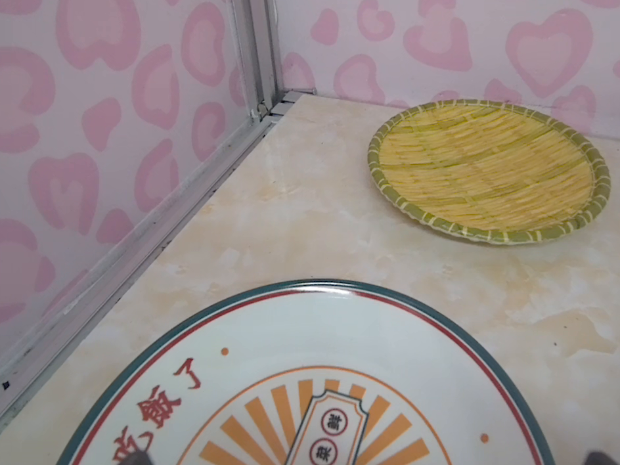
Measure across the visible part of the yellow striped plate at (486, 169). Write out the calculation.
True size ~ 17.5 cm
Opposite edges: (367, 155), (609, 188)
Size in the image = sqrt((609 - 367)**2 + (188 - 155)**2) = 244 px
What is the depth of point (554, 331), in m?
0.250
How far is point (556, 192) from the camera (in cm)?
32.4
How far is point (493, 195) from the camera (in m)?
0.330
